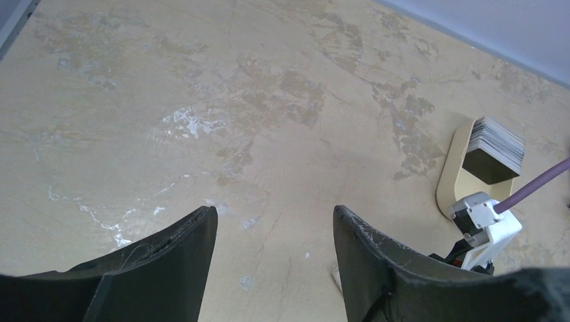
How far does the camera sit from point <452, 29>?
[a] 271 centimeters
[b] 59 centimeters
[c] 127 centimeters
[d] 581 centimeters

[b]

distance from camera to point <372, 197>?
[a] 25 centimeters
[b] 42 centimeters

[b]

Using depth, how far is point <388, 299> from point <466, 149>?
[a] 46 centimeters
[b] 100 centimeters

[a]

Please report the distance between the lens and point <394, 211>.
[a] 43 centimeters
[b] 186 centimeters
[c] 89 centimeters

[a]

At what distance from the camera does point <466, 149> appear?
[a] 45 centimeters
[b] 13 centimeters
[c] 25 centimeters
[d] 7 centimeters

[a]

How much farther than point <434, 225> is point <397, 21> from the camera?
[a] 10 centimeters
[b] 6 centimeters

[a]

